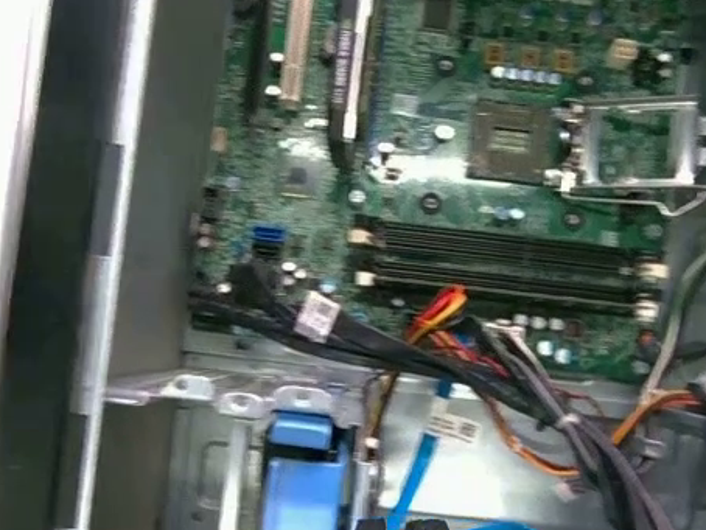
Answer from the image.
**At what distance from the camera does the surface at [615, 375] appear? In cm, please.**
It's about 31.7 cm away.

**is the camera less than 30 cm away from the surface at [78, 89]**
Yes

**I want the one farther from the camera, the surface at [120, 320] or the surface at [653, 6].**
That's the surface at [653, 6].

